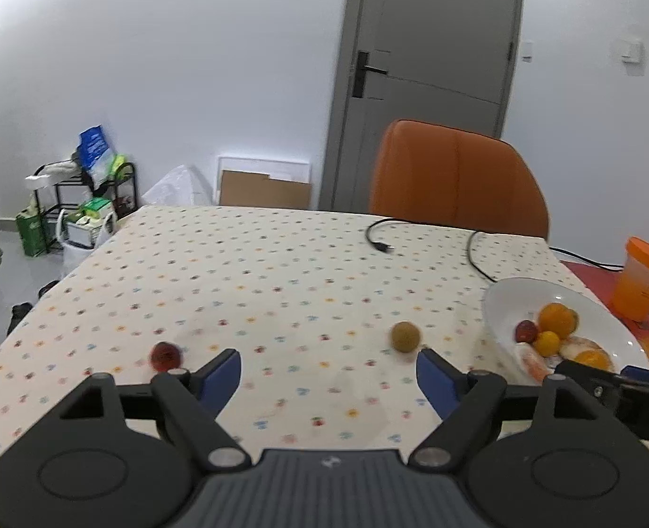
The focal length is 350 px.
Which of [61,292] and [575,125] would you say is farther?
[575,125]

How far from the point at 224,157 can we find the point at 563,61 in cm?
163.1

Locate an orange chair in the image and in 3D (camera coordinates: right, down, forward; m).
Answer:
(456, 182), at (0.289, -0.179, 0.719)

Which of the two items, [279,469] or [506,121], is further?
[506,121]

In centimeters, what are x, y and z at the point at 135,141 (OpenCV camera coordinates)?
(-99.6, -64.6, 157.9)

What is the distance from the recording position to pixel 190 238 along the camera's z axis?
42.7 centimetres

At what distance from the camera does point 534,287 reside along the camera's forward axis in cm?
34.6

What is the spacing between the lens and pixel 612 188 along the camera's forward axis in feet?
2.779

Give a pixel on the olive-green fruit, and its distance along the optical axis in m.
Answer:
[405,337], 0.283 m

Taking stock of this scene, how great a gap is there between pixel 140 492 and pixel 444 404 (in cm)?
9.6

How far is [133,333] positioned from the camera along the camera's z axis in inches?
10.43

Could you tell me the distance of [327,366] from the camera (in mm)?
266

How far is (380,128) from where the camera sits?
1587 millimetres

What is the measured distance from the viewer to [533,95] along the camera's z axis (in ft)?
4.182

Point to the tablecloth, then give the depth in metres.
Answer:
(249,277), 0.362 metres

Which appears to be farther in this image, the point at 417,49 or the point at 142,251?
the point at 417,49

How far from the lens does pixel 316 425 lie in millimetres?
216

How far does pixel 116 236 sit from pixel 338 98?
1.375 meters

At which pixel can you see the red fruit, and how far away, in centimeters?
(165,355), 22.6 centimeters

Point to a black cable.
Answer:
(382,248)

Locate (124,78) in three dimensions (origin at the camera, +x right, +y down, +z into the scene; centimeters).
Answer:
(-103.2, -95.9, 141.2)

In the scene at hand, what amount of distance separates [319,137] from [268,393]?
1.561m
